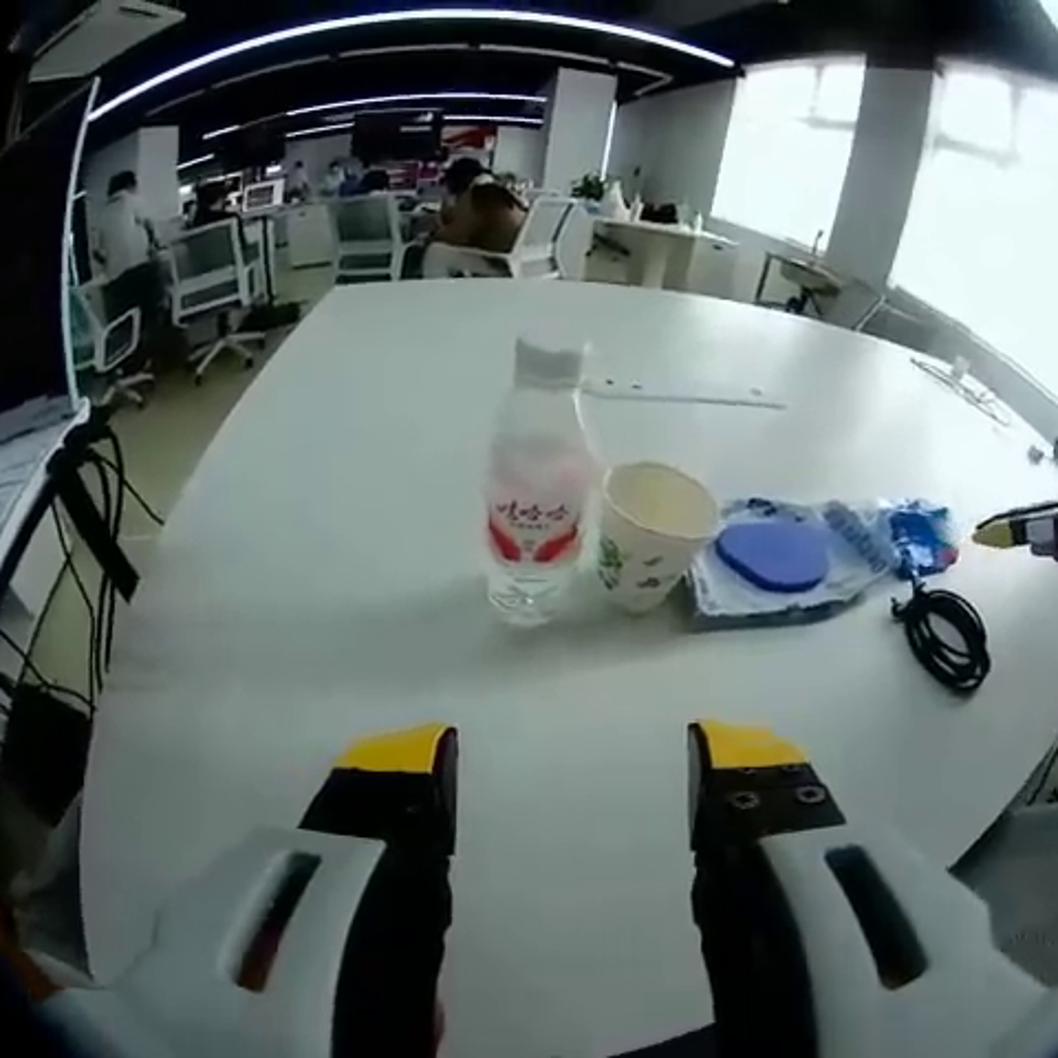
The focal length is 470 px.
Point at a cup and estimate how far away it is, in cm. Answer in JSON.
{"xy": [644, 567], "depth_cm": 26.9}
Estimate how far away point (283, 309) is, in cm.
254.1
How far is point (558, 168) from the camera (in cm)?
441.8
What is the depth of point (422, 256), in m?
2.19
